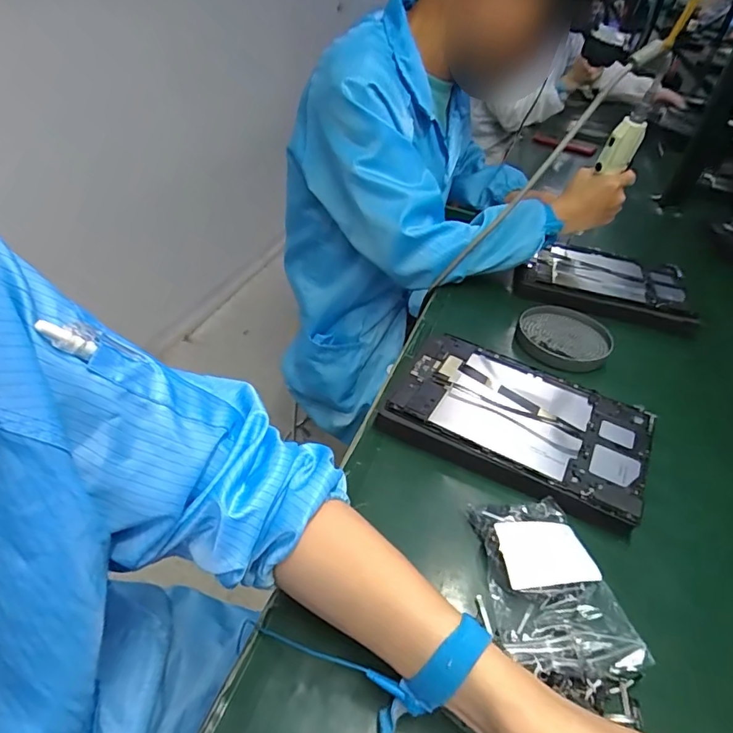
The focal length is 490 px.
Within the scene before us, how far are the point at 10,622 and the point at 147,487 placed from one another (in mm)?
84

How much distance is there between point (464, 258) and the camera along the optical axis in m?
0.688

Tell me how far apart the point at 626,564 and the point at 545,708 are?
213 millimetres

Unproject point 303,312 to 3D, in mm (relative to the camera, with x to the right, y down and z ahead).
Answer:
(-111, -95, 857)

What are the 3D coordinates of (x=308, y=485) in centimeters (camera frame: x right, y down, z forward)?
(-3.7, 7.7, 31.6)

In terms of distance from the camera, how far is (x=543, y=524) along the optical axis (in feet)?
1.316

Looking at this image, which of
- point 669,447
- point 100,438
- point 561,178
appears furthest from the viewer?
point 561,178

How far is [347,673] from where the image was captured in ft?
1.069

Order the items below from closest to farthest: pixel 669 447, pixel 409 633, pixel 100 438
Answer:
pixel 100 438
pixel 409 633
pixel 669 447

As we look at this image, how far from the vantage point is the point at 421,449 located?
1.568 ft

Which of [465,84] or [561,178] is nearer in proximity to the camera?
[465,84]

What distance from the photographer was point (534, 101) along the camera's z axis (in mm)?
1406

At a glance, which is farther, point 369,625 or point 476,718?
point 369,625

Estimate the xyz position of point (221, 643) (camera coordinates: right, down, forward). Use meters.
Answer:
(-0.149, 0.285, 0.503)

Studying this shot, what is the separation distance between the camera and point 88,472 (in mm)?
248

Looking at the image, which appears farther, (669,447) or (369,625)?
(669,447)

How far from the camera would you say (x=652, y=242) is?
92.3 cm

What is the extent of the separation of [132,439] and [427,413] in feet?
0.952

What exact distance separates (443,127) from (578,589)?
0.650m

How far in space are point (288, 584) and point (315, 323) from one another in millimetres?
578

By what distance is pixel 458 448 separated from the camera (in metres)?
0.460

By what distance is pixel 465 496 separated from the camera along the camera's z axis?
1.469 feet

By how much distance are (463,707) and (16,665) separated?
0.749 feet
